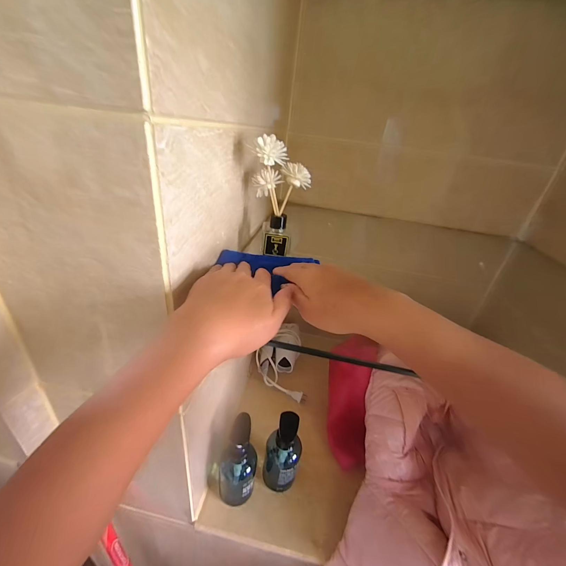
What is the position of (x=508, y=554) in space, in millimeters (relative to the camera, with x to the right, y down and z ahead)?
(300, 361, 366)

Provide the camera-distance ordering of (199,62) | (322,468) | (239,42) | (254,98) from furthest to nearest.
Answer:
(322,468) > (254,98) > (239,42) > (199,62)

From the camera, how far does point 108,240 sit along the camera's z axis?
0.214 meters

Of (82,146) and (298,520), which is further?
(298,520)

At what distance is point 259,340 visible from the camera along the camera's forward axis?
0.218 meters

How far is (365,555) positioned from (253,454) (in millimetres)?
218

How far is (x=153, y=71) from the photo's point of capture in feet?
0.524

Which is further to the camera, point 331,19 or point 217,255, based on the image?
point 331,19

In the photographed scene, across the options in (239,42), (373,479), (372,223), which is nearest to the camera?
(239,42)

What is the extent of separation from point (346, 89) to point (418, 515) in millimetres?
848

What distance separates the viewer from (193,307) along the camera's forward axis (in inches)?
8.11

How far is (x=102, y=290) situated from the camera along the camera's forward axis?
0.245 meters

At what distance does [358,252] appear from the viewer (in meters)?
0.843

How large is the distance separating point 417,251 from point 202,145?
66.5 cm

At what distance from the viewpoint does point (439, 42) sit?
53.7cm

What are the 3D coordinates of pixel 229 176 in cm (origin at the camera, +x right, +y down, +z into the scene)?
(-6.3, -12.6, 31.7)

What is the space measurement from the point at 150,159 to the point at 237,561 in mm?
1206

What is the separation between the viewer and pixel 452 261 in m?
0.677

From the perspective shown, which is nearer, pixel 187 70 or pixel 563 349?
pixel 187 70

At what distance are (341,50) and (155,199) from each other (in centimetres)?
63.1

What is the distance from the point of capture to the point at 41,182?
201 millimetres

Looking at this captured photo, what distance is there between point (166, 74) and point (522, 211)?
2.537ft

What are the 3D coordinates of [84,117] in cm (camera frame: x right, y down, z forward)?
(-12.9, -10.7, 17.3)
